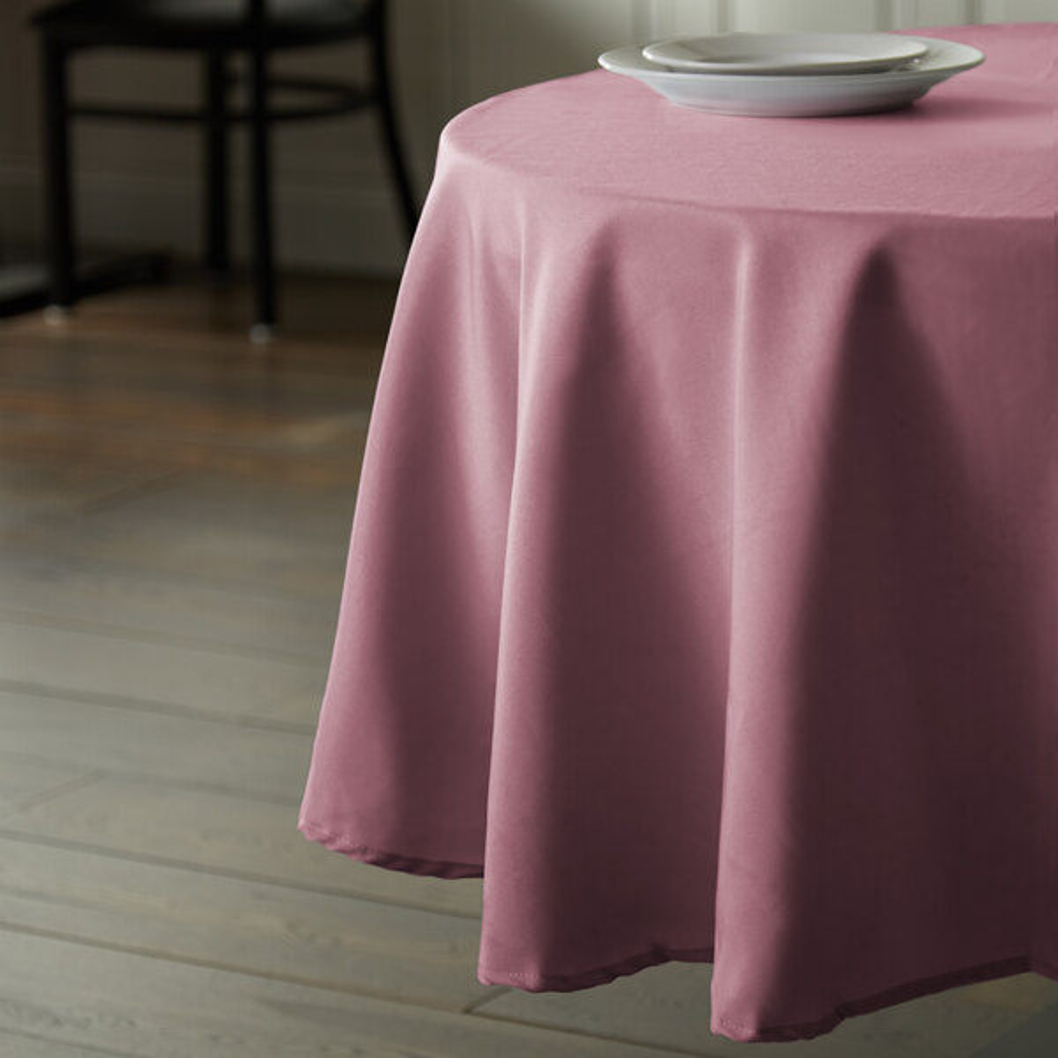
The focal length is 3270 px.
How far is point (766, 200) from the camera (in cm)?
204.2
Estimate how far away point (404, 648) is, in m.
2.290
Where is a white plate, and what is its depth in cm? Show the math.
Location: (797, 83)
Opposite edges: (607, 69), (981, 59)
Span in pixels = sqrt((981 - 607)**2 + (69 - 59)**2) = 374 px
True span ~ 25.9 cm
Depth = focal length * true span / span in pixels = 3270 * 25.9 / 374 = 226.5 cm
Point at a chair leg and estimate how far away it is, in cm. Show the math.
Location: (261, 191)
Opposite edges: (261, 22), (261, 339)
Span in pixels = 339 - 22 = 317 px
True span ~ 45.3 cm
Depth = focal length * true span / span in pixels = 3270 * 45.3 / 317 = 467.3 cm
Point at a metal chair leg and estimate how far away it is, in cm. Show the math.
Location: (59, 175)
Opposite edges: (52, 37), (62, 309)
Span in pixels = sqrt((62 - 52)**2 + (309 - 37)**2) = 272 px
True span ~ 40.5 cm
Depth = focal length * true span / span in pixels = 3270 * 40.5 / 272 = 486.9 cm
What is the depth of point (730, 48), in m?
2.394
